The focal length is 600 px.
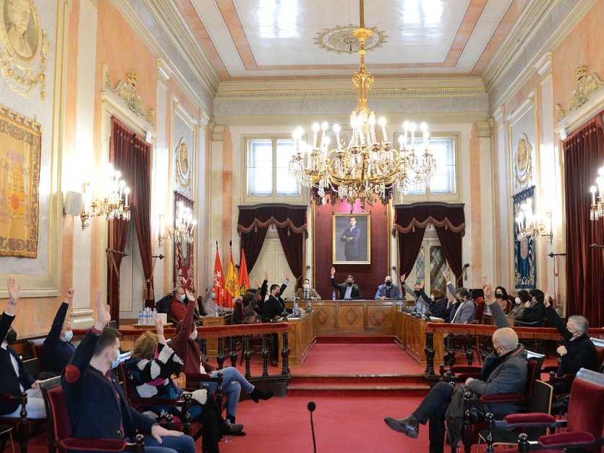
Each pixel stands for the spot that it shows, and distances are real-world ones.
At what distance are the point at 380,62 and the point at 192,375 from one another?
410 inches

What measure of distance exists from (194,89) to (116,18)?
14.9 ft

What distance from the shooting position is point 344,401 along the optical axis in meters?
7.75

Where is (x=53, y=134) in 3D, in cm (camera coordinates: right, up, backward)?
(-292, 107, -719)

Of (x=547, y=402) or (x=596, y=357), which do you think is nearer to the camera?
(x=547, y=402)

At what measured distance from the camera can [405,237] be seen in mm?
15081

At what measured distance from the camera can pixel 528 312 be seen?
9.58m

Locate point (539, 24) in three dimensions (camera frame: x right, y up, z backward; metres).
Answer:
(4.43, 3.74, -11.18)

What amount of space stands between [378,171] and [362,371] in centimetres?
299

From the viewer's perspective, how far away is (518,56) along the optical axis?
12.6m

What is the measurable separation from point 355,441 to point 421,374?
2.92 metres

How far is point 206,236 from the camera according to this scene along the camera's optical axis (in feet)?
48.9

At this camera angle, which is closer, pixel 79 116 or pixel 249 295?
pixel 79 116

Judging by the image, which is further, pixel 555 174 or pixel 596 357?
pixel 555 174

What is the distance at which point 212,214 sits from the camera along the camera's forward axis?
1531 centimetres

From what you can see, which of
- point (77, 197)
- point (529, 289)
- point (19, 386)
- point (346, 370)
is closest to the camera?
point (19, 386)

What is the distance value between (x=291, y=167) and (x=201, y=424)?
179 inches

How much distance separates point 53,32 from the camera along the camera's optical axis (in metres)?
7.22

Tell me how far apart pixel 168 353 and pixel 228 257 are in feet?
34.2

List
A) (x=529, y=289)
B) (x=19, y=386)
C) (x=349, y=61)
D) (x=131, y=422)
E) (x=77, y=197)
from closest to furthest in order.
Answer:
(x=131, y=422) → (x=19, y=386) → (x=77, y=197) → (x=529, y=289) → (x=349, y=61)

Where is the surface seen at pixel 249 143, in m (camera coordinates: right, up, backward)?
(-1.34, 2.14, -15.73)

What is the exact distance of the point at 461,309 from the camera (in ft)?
32.0

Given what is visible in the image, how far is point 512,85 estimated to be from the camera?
12990 mm
